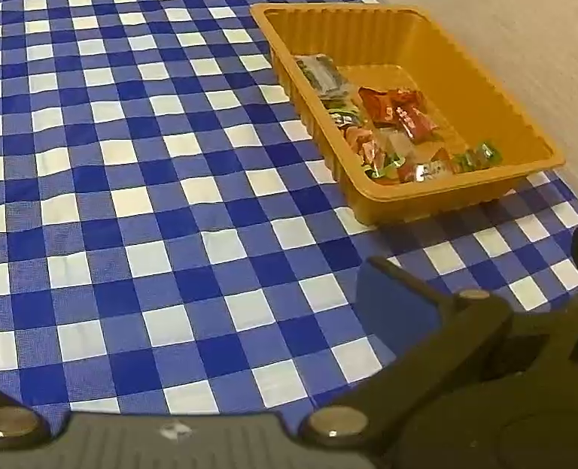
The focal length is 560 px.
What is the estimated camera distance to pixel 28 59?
0.50 meters

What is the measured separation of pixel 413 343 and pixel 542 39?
51.4cm

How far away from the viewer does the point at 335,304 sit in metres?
0.39

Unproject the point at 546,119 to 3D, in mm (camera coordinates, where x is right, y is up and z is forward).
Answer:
(276, 106, 541)

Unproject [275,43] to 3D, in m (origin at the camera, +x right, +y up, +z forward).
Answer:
(-0.010, 0.168, 0.481)

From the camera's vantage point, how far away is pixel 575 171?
0.52 metres

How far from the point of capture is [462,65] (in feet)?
1.76

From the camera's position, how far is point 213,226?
41.1 cm

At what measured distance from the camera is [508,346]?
9.2cm

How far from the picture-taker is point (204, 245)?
39.9cm

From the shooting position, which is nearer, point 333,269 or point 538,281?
point 333,269

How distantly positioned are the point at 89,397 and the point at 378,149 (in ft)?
0.91

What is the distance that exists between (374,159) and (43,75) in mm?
319

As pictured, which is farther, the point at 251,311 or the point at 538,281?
the point at 538,281

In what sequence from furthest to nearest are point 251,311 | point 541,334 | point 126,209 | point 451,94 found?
point 451,94 > point 126,209 > point 251,311 > point 541,334

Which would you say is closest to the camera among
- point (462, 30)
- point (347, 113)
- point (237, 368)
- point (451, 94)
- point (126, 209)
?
point (237, 368)

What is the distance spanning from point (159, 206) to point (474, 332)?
0.35m

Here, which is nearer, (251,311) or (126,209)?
(251,311)

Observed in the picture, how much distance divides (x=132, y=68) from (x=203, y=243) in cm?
22.8

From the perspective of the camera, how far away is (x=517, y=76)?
0.56 m

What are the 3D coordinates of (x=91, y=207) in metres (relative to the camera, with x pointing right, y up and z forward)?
(-0.145, 0.018, 0.398)

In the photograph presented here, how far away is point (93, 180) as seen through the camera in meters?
0.42

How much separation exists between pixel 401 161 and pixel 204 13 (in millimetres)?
334
